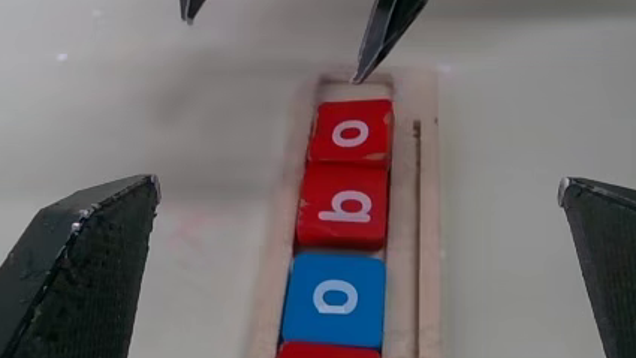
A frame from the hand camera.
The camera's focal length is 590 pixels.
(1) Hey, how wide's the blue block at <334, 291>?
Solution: Around 3.0 cm, I'd say.
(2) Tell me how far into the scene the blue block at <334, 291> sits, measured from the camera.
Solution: That's 19.0 cm.
